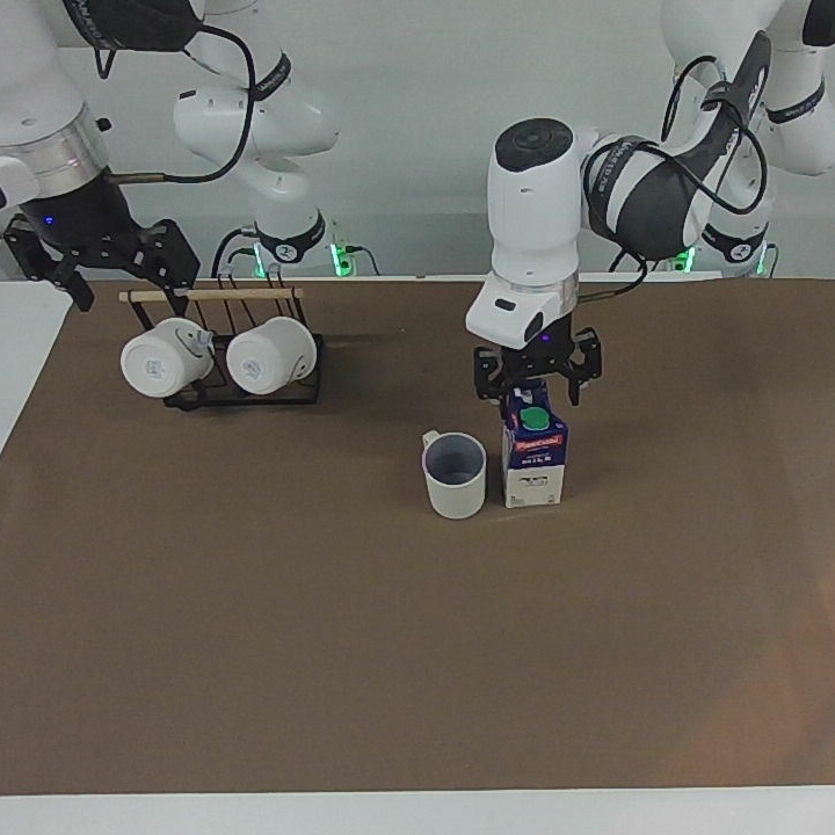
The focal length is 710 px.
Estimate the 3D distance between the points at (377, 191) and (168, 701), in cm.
134.8
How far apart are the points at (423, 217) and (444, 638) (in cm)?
130.3
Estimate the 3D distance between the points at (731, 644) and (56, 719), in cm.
79.8
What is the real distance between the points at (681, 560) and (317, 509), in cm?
49.8
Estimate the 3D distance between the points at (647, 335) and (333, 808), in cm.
80.8
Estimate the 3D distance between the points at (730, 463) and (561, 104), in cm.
102.8
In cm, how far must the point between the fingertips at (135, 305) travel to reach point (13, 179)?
19.8
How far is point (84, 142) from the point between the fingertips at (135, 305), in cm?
19.8
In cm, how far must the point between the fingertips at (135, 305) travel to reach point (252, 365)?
26.5
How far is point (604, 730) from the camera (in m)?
0.82
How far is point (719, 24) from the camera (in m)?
0.69
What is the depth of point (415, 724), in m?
0.82
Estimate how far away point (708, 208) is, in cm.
65.9
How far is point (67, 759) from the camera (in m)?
0.79
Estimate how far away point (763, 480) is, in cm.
101.6
